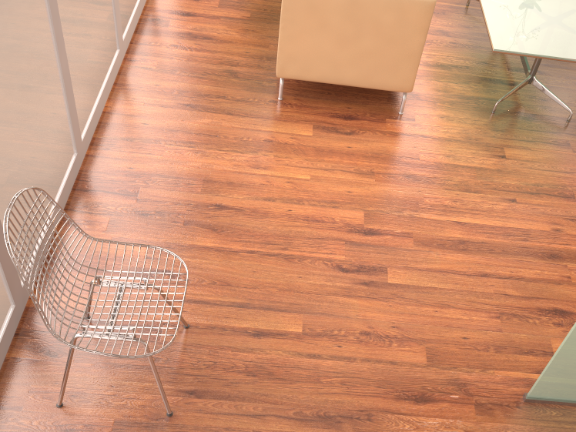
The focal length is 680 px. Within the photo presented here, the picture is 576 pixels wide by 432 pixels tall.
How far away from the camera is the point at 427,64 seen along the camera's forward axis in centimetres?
488

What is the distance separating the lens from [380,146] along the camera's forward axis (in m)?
4.16

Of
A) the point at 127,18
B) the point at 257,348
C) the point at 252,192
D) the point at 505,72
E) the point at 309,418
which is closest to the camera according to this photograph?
the point at 309,418

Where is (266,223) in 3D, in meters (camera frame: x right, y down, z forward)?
(-0.11, 0.04, 3.61)

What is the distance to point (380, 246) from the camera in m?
3.57

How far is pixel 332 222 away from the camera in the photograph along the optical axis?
366cm

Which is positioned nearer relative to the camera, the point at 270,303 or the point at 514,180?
the point at 270,303

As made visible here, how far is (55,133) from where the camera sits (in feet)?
10.9

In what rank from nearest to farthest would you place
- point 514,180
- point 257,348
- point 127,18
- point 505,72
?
point 257,348 → point 514,180 → point 127,18 → point 505,72

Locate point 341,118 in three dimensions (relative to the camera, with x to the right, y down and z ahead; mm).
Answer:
(339, -607, 4327)

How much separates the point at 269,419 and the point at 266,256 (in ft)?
3.02

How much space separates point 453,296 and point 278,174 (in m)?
1.22

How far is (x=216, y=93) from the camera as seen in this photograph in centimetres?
439

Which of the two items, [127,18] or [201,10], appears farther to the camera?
[201,10]

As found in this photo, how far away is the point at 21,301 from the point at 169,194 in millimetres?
993

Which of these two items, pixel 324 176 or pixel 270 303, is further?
pixel 324 176

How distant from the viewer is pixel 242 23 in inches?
198

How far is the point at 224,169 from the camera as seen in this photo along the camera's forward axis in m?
3.88

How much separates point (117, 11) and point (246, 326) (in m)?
2.25

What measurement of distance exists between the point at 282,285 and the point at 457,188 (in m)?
1.30

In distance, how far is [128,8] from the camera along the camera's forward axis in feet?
15.1

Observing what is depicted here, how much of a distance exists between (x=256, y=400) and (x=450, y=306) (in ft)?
3.61

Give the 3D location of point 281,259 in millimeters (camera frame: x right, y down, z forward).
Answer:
(-33, 223, 3434)
